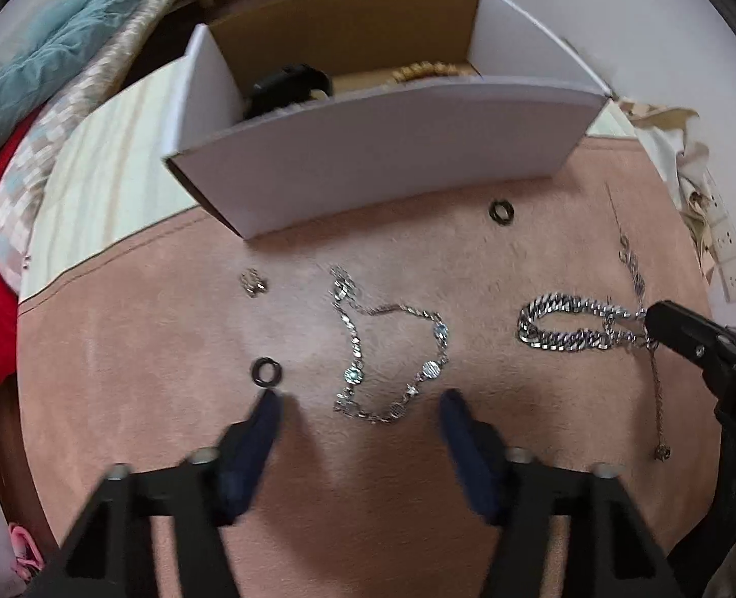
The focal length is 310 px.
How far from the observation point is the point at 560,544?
3.99 inches

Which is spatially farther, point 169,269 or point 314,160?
point 169,269

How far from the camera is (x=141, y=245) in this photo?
5.92 inches

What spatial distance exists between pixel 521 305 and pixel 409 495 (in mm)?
100

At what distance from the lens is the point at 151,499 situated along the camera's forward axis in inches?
2.07

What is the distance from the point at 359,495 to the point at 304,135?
14.2cm

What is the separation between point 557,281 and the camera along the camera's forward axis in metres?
0.137

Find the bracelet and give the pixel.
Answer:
(387, 356)

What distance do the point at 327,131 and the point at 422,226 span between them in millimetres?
69

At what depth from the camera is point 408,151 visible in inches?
4.45

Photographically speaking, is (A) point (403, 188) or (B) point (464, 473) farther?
(A) point (403, 188)

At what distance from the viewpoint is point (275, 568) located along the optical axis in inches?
4.13

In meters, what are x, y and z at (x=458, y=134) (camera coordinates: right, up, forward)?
(0.036, 0.065, 0.108)

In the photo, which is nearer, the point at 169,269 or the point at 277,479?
the point at 277,479

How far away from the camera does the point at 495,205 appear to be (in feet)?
0.479

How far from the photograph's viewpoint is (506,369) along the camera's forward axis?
0.419 feet

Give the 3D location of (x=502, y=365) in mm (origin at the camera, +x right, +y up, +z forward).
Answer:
(60, -29, 128)

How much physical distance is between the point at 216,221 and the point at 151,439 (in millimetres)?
123
